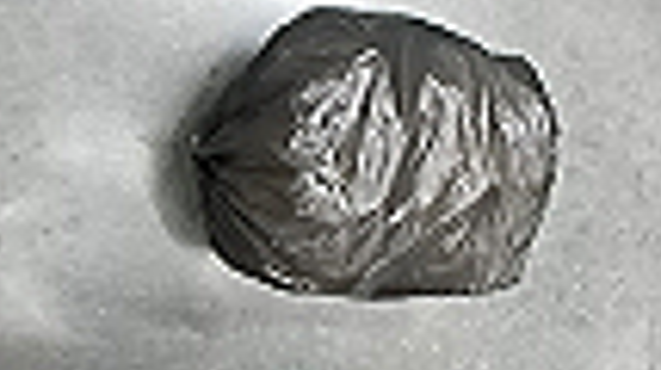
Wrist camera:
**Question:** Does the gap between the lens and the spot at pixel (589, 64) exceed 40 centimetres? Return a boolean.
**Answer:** true

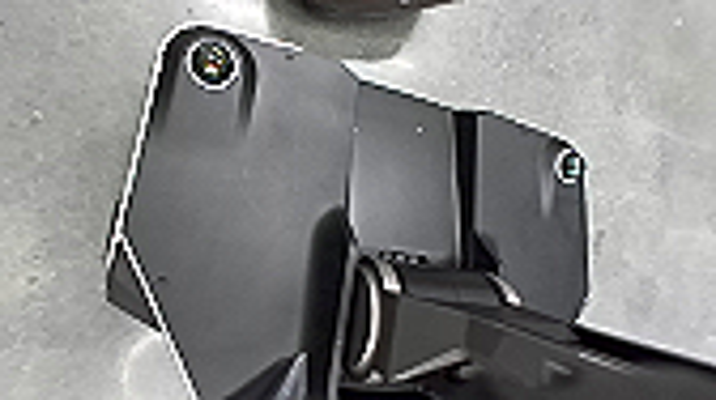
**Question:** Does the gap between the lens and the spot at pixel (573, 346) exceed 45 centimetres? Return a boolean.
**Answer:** false

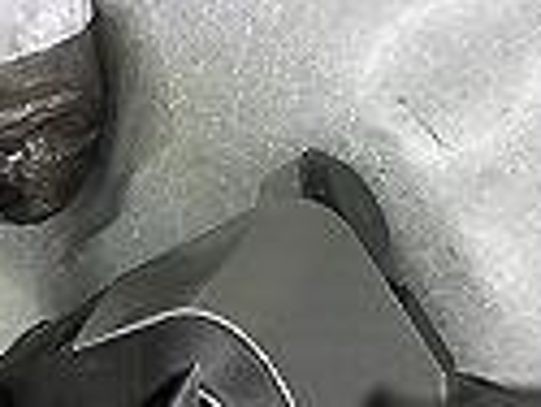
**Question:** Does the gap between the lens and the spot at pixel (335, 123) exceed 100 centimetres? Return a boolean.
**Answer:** false

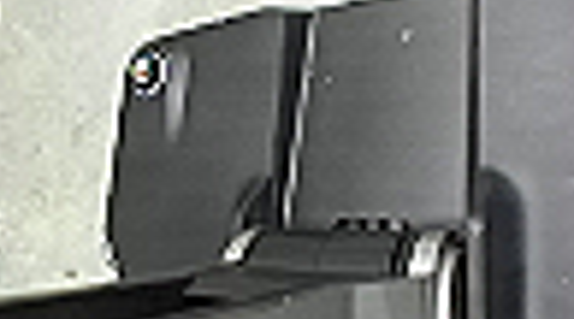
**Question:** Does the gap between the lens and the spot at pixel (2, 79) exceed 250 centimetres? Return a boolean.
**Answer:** false

